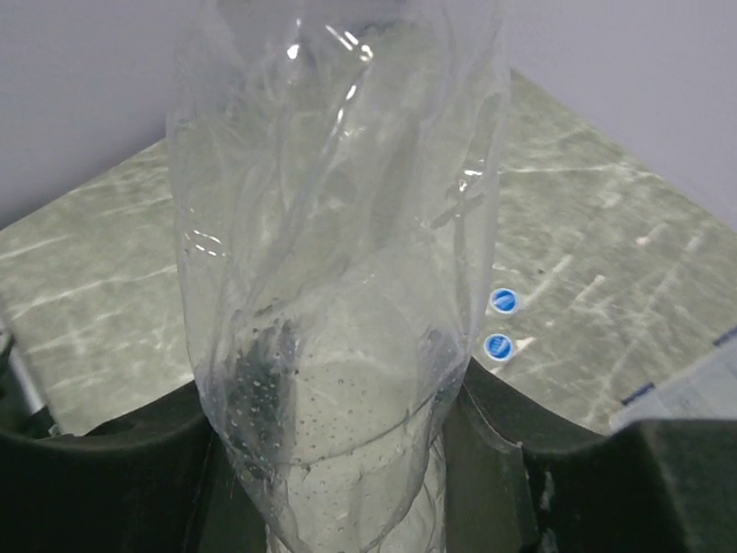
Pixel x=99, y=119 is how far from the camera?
The camera is 62.6 cm from pixel x=99, y=119.

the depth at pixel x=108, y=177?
The depth is 64.7 cm.

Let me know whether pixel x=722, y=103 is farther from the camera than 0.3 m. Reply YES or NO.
YES

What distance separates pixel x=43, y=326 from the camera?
Close to 55.6 cm.

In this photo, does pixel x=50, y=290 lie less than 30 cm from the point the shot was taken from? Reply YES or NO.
NO

